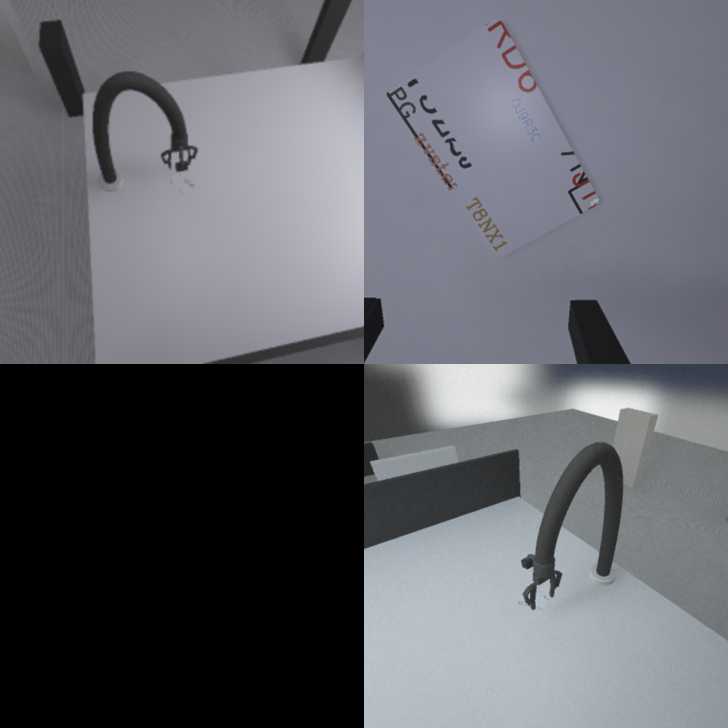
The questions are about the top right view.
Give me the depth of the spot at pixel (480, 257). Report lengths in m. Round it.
About 0.14 m.
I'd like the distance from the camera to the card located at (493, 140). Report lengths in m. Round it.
About 0.13 m.
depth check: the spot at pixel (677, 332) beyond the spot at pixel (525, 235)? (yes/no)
Yes.
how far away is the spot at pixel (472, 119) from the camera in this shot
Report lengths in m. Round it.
About 0.12 m.
